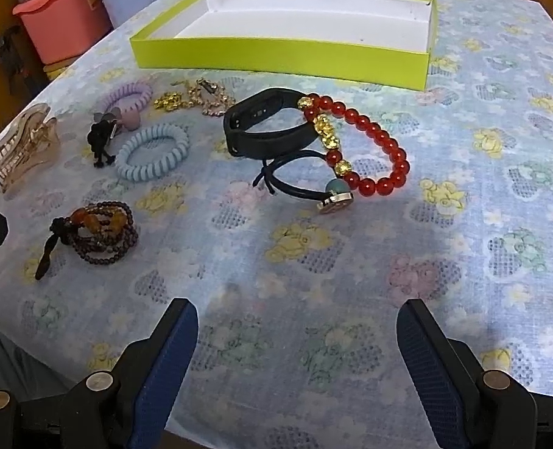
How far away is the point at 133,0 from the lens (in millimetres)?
754

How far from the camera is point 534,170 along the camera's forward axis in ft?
0.638

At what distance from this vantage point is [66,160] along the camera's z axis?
0.853 feet

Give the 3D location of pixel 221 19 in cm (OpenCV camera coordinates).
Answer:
(-6.7, -23.8, 38.7)

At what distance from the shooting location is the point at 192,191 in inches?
8.57

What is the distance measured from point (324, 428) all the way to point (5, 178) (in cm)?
27.5

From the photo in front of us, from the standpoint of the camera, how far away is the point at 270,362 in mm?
150

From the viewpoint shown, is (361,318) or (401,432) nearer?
(401,432)

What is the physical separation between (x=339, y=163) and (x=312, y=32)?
198 mm

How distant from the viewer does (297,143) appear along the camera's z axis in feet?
0.731

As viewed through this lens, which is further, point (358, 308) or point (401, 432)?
point (358, 308)

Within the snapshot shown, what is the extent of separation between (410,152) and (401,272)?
0.086 metres

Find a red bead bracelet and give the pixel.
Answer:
(374, 150)

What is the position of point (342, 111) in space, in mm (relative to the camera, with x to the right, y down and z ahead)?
(43, -74, 237)

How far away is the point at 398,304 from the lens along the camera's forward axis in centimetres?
15.9

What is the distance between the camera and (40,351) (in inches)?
6.38

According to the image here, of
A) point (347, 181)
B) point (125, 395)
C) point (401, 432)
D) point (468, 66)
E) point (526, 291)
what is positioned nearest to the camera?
point (125, 395)

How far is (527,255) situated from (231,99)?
22.7 cm
